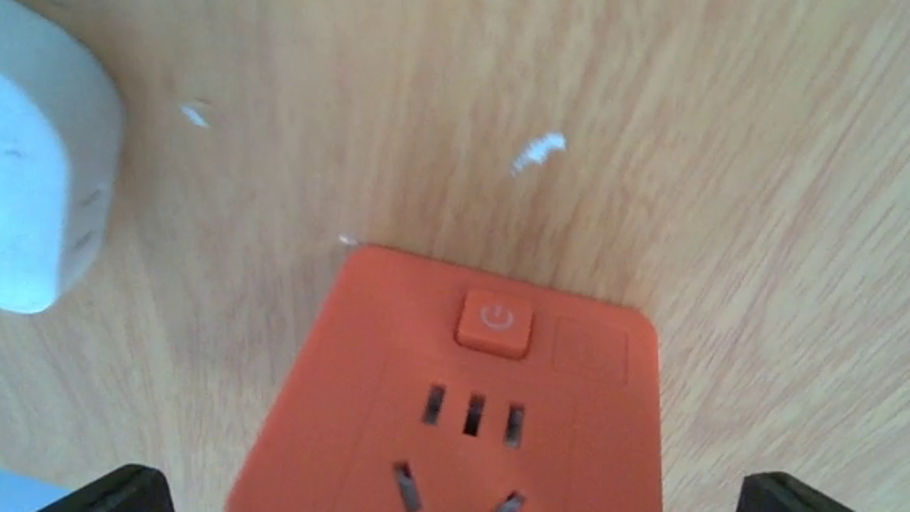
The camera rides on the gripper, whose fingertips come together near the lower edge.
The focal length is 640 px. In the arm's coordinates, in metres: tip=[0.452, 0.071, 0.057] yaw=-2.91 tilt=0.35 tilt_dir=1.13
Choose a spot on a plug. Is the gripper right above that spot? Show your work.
Plug: pixel (446, 499)
Spot straight below the gripper: (453, 501)
Error right in the image ~ 0.000 m
Error up in the image ~ 0.007 m
Image right, in the arm's axes = (cos(yaw), sin(yaw)) = (cos(-2.91), sin(-2.91)) = (-0.973, -0.230)
Image up, in the arm's axes = (-sin(yaw), cos(yaw)) = (0.230, -0.973)
Move = error right * image right + error up * image up = 0.000 * (-0.973, -0.230) + 0.007 * (0.230, -0.973) = (0.002, -0.007) m
Target = tip + move = (0.452, 0.071) + (0.002, -0.007) = (0.454, 0.064) m
Distance to move = sqrt(0.002**2 + (-0.007)**2) = 0.007 m
Lined up (within 0.02 m)? 0.007 < 0.02, so yes
